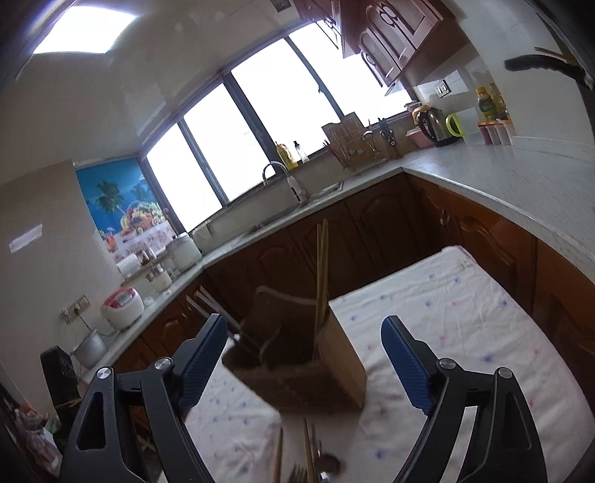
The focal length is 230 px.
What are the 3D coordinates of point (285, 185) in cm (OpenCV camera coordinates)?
(-12.8, -54.5, 174.1)

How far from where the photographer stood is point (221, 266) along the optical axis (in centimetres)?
147.9

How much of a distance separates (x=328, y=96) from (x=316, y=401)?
1.953 meters

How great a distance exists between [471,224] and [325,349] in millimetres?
528

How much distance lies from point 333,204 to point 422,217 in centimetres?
48.9

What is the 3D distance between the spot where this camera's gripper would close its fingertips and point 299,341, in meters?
0.168

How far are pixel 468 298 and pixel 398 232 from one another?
0.944 meters

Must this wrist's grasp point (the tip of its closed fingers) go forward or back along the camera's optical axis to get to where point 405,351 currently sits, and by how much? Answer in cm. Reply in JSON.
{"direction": "back", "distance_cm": 4.6}

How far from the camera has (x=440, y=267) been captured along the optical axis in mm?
397

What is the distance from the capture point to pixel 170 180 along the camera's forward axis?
2084 millimetres

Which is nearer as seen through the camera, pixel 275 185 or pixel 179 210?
pixel 275 185

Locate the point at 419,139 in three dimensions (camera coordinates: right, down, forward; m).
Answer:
(0.754, -0.742, 1.195)

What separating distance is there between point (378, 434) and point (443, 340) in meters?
0.155

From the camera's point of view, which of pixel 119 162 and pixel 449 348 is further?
pixel 119 162

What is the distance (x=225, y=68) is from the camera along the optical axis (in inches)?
58.51

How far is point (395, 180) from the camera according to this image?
1058mm

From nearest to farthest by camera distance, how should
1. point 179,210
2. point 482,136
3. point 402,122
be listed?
point 482,136
point 402,122
point 179,210

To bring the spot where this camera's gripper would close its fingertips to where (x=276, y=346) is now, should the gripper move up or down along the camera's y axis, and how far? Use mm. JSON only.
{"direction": "down", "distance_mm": 72}

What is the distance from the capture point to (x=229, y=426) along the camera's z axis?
30.3cm

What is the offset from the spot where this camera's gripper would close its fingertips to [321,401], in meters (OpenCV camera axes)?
(0.024, 0.152, 0.121)

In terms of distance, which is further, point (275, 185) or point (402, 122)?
point (275, 185)

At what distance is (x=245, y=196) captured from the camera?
1.860 metres

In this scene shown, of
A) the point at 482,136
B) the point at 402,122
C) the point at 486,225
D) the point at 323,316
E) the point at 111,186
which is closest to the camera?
the point at 323,316

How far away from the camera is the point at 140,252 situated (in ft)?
5.350

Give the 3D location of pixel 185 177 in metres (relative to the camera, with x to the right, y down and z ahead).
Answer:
(-1.208, -0.797, 2.049)

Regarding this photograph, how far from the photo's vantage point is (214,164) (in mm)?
1958

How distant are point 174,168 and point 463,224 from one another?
2481 mm
